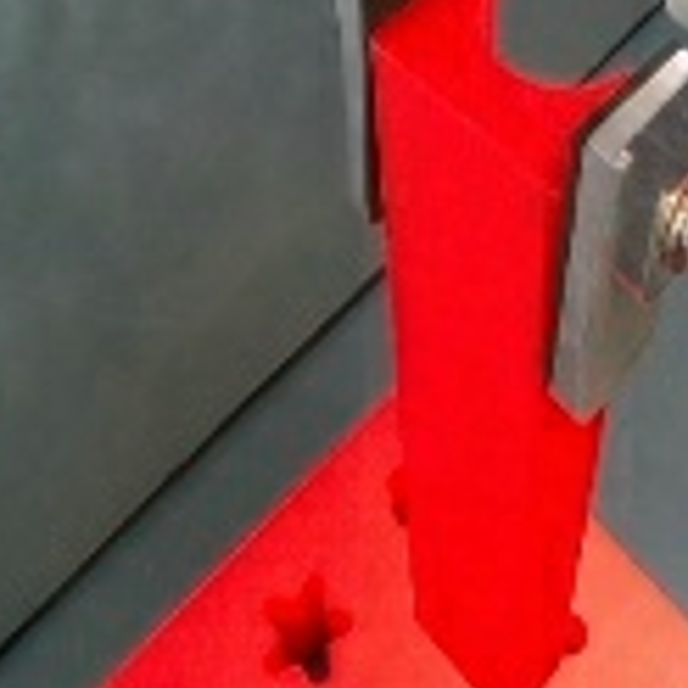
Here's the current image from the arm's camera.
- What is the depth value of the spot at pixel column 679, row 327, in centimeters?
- I'd estimate 47 centimeters.
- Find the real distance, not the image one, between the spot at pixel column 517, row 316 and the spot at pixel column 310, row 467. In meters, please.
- They're about 0.32 meters apart.
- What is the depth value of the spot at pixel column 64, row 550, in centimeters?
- Approximately 42 centimeters.
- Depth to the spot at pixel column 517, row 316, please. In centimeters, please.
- Depth: 13 centimeters.
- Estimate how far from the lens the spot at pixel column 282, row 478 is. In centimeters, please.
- I'd say 44 centimeters.
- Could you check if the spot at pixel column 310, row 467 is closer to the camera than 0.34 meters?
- No
